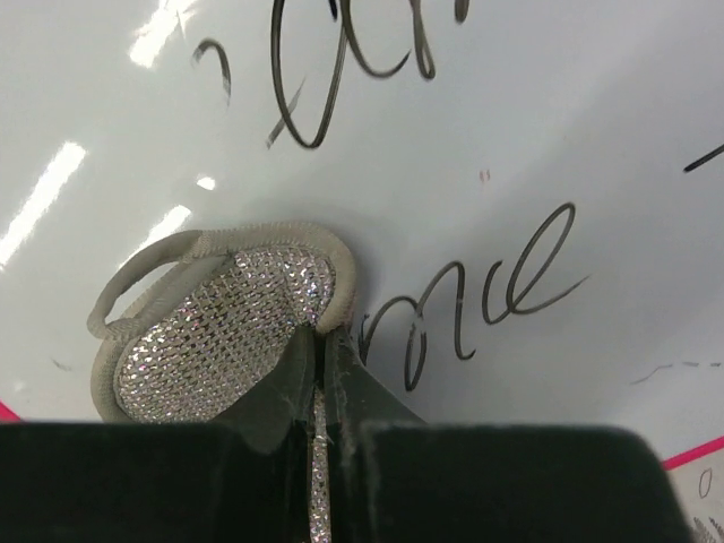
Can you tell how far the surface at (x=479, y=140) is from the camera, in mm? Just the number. 143
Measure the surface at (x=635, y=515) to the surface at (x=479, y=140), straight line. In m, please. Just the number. 0.124
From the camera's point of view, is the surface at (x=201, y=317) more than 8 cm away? yes
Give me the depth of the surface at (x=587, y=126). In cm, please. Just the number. 14.6
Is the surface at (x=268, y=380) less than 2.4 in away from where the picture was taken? no
